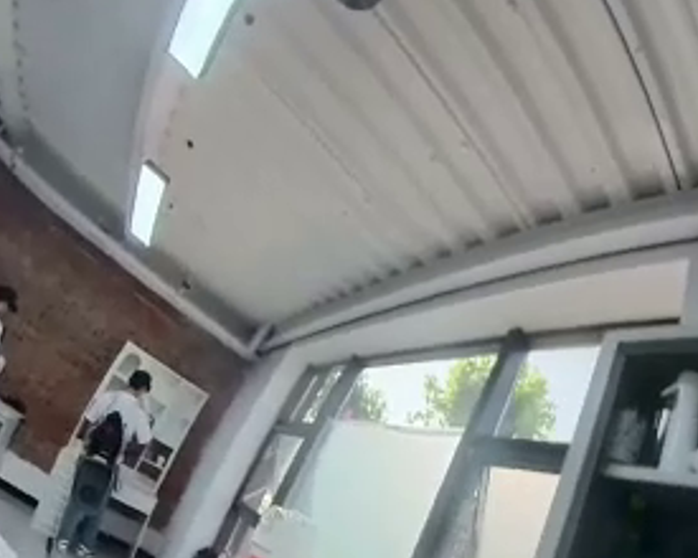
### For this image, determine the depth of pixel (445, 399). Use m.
About 2.06 m.

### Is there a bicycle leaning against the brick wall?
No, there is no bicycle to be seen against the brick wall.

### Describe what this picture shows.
A tilted view of a room with a pale ridged ceiling, rectangular ceiling lights, a brick wall, large windows with trees outside, and a person wearing a dark backpack standing at a white shelving unit.

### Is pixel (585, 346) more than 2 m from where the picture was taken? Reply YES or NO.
NO.

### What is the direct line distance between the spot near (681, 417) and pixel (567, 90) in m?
About 1.31 m.

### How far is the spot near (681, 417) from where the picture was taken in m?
About 0.39 m.

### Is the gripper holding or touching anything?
No gripper can be seen in the photo, and nothing appears to be held or touched.

